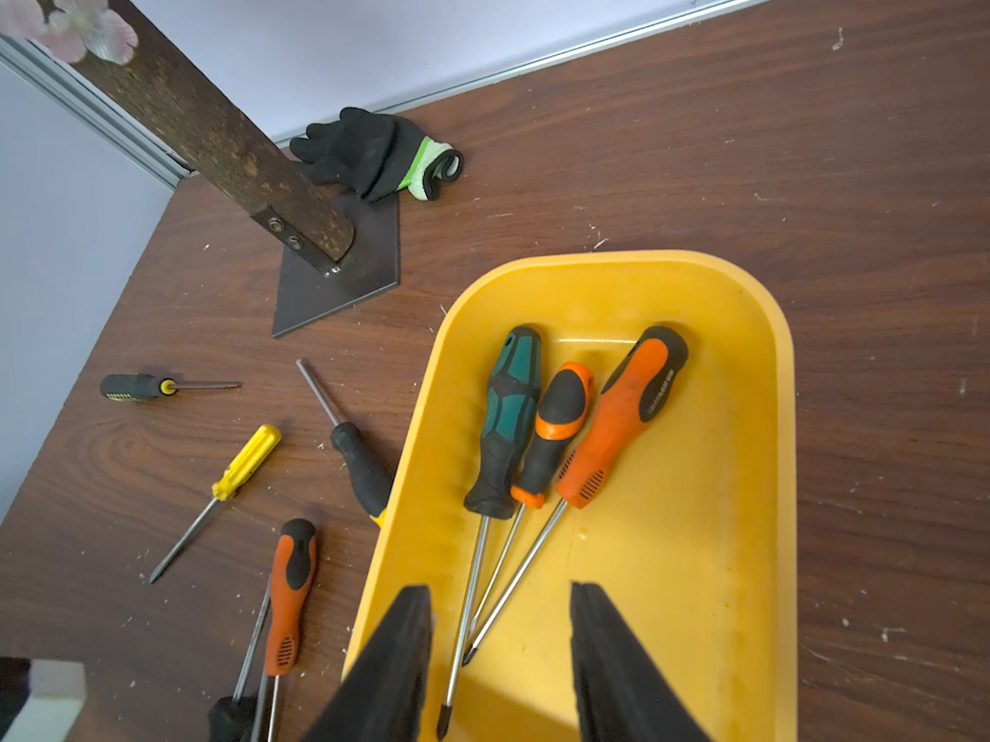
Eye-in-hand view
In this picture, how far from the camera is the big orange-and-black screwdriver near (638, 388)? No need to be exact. Around 21 cm.
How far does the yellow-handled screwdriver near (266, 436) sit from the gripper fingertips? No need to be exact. Around 30 cm.
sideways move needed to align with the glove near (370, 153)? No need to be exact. 12 cm left.
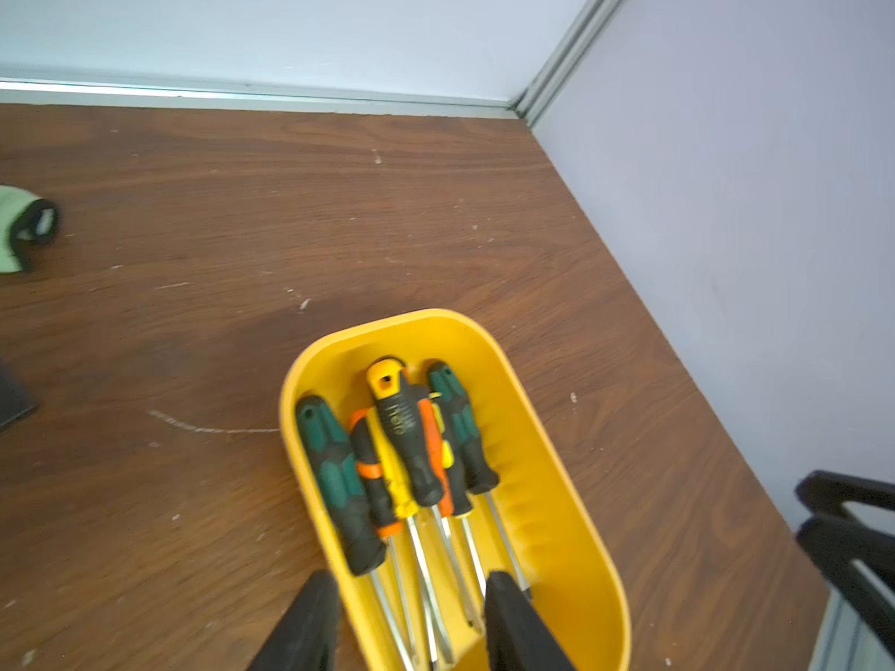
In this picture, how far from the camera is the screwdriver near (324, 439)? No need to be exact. Around 23 cm.
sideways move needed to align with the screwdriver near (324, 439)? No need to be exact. 5 cm left.
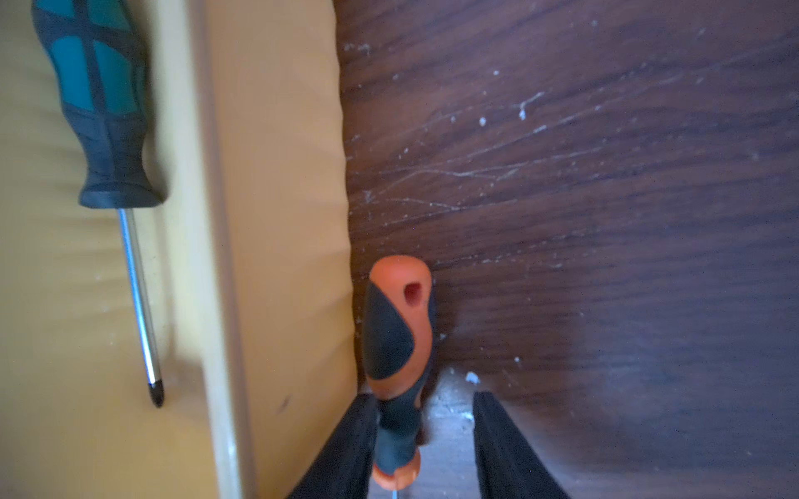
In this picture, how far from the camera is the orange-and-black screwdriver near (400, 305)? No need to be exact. Around 8 cm.
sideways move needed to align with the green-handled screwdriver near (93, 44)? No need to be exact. 14 cm left.
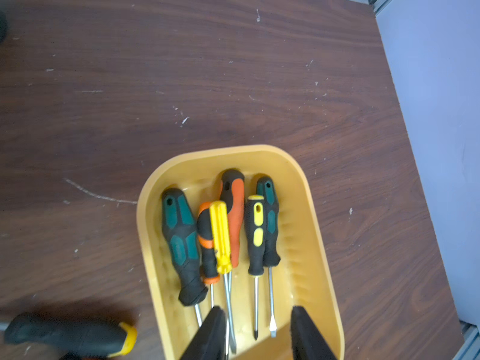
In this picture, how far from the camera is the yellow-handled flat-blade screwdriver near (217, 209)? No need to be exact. Around 20 cm.
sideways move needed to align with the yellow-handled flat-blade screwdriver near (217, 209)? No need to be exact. 4 cm left.
